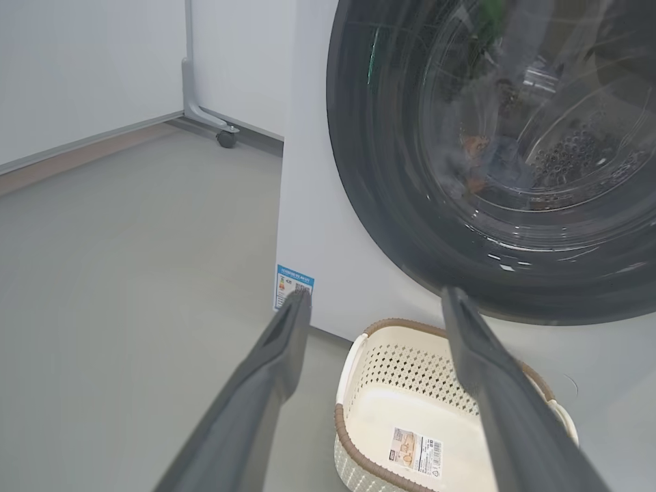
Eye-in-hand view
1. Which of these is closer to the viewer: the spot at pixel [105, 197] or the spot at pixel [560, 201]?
Pretty sure it's the spot at pixel [560, 201].
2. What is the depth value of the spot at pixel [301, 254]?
0.485 metres.
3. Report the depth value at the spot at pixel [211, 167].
About 0.891 metres.
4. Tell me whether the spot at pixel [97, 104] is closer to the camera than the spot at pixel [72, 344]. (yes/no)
no
